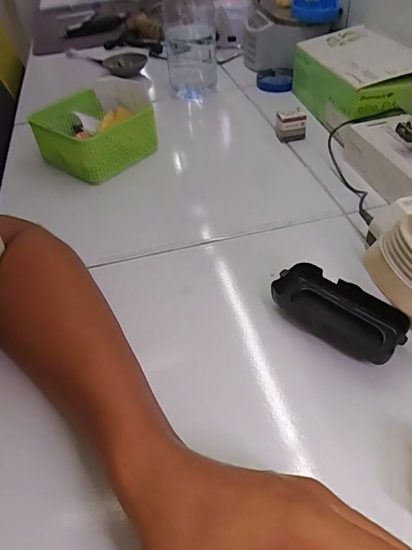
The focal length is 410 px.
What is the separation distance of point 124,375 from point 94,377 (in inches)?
0.78

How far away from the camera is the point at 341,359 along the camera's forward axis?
0.340 m

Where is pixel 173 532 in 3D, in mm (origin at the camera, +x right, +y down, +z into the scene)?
(-15, 120, 190)

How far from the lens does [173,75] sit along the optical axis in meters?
0.749

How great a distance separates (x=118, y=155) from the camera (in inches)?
21.76

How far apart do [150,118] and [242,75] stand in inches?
18.90

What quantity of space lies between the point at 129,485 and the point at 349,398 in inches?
7.93

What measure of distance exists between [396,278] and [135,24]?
3.522 feet

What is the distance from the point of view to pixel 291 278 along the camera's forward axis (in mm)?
376

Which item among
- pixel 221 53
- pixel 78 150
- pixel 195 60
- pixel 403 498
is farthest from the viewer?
pixel 221 53

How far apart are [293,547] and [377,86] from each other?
52.1 cm

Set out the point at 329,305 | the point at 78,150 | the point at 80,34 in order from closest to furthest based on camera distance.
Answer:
1. the point at 329,305
2. the point at 78,150
3. the point at 80,34

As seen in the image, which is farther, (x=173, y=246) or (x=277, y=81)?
(x=277, y=81)

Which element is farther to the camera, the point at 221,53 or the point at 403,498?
the point at 221,53

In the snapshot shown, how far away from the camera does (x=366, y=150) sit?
0.516 m

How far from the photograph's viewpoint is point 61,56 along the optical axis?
3.304 feet

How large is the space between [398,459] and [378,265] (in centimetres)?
14.4

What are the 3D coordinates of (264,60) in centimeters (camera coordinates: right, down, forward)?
(11.3, -41.3, 78.8)

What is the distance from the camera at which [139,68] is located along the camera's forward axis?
0.841 meters

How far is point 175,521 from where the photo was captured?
0.193 metres

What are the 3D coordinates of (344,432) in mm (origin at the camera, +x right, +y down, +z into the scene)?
(114, 129, 336)

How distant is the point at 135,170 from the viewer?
0.584 metres

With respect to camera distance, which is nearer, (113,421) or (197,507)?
(197,507)
